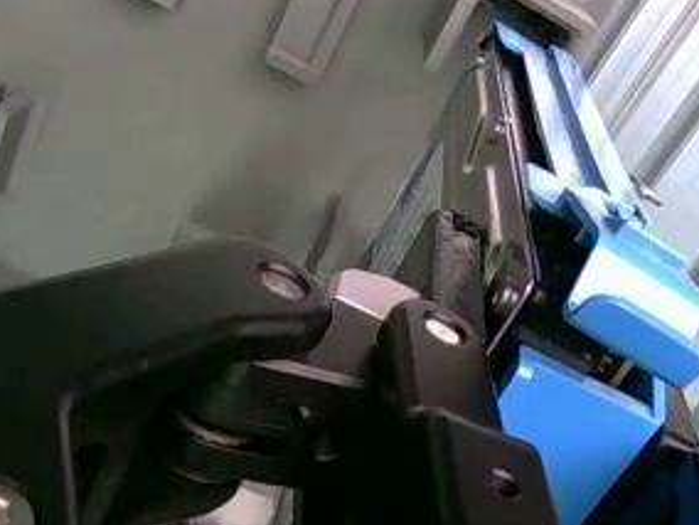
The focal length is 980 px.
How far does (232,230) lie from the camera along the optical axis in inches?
13.84

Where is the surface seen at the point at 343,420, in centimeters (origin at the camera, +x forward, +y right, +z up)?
(11.0, -0.1, -1.8)

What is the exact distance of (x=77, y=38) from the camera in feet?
1.081

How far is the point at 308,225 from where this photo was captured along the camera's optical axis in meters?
0.348

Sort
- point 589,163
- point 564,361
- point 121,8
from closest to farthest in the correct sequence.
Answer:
point 564,361
point 589,163
point 121,8

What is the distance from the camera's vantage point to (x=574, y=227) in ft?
0.490

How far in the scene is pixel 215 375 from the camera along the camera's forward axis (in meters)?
0.104

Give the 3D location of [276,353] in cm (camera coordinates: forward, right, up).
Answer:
(10.8, -0.8, -1.0)

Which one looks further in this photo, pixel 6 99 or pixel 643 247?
pixel 6 99

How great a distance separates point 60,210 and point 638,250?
0.847 ft

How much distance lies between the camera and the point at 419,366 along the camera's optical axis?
0.351 feet

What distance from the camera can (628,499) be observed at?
4.93 inches

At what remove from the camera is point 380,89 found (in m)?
0.326

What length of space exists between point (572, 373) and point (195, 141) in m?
0.236

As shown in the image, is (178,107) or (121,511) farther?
(178,107)

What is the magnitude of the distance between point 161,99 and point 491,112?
166 millimetres

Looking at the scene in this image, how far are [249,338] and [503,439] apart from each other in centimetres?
2.9

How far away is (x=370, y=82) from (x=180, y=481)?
0.771ft

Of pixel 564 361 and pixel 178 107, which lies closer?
pixel 564 361

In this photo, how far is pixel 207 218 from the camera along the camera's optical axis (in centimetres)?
35.0

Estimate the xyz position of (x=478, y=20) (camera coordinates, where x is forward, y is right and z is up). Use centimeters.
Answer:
(30.2, 4.0, 7.2)

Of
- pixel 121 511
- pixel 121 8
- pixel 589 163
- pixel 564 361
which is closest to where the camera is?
pixel 121 511

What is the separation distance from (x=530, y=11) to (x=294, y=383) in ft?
0.671
